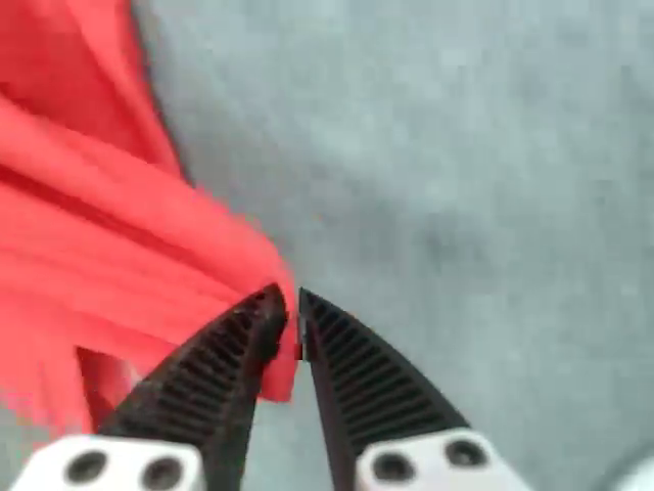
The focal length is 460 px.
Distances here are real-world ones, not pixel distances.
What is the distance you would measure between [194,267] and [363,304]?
0.062 meters

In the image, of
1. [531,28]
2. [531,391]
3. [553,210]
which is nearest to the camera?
[531,28]

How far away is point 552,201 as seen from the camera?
5.94 inches

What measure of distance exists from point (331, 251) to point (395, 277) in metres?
0.025

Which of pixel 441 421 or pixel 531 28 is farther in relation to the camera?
pixel 531 28

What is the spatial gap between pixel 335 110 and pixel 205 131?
4.2 cm

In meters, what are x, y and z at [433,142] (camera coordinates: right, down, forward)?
(0.035, -0.031, 0.145)

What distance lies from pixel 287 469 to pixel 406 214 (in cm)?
13.0

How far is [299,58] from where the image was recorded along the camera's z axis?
137 mm

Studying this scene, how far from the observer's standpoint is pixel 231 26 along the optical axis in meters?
0.135

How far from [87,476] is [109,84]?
116 mm

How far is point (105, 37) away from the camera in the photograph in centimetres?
13.9

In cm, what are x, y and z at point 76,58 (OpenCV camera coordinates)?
(-7.6, -5.6, 14.4)

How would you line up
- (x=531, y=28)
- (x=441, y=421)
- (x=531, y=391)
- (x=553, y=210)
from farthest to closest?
(x=531, y=391)
(x=553, y=210)
(x=531, y=28)
(x=441, y=421)

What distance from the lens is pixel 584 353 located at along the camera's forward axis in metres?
0.175

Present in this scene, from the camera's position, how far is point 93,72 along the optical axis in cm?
14.5

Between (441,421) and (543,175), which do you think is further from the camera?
(543,175)

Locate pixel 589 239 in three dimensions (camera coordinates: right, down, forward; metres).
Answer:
(0.089, 0.000, 0.156)

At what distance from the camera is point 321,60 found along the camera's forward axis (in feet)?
0.448

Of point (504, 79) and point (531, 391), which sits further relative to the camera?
point (531, 391)

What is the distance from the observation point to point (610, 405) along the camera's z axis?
0.608ft

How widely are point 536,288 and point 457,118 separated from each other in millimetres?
68

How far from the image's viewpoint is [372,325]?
17.4 cm
